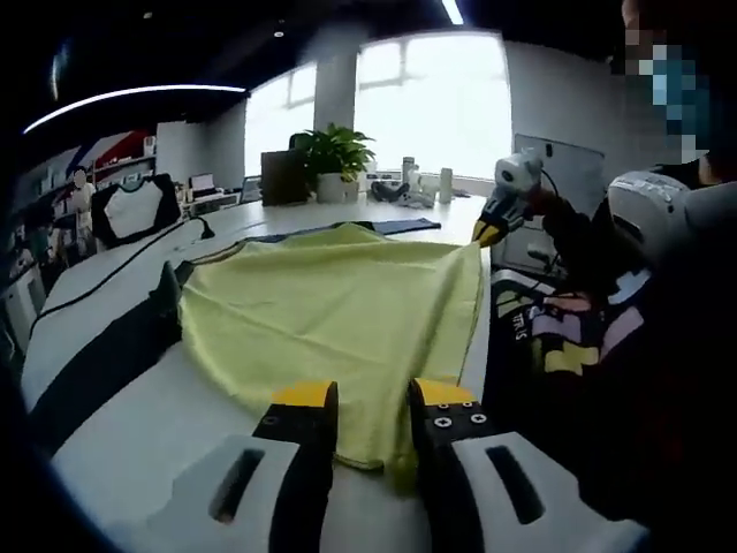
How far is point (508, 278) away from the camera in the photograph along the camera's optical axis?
1.485 feet

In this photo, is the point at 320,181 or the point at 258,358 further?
the point at 320,181

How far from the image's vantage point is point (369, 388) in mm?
133

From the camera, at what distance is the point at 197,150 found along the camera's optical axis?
11.580 ft

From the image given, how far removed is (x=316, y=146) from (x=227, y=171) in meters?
4.20

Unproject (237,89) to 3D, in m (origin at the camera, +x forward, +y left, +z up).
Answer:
(2.582, 2.300, 3.033)

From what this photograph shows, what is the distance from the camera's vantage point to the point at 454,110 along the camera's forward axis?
195.7 centimetres

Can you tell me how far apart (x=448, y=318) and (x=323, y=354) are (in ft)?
0.35

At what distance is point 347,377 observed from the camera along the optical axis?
0.463 feet

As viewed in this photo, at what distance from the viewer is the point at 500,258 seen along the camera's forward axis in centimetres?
213.6

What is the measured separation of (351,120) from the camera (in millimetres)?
2436

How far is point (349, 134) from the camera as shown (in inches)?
36.16

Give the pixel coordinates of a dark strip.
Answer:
[98,347]

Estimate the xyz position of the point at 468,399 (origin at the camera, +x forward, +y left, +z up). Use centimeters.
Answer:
(8.4, -3.7, -5.1)

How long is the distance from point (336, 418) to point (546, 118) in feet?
8.47

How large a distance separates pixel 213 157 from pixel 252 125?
1495 mm

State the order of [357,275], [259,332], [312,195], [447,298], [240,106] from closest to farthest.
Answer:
[259,332], [447,298], [357,275], [312,195], [240,106]

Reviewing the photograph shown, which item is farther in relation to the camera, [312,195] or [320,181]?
[312,195]
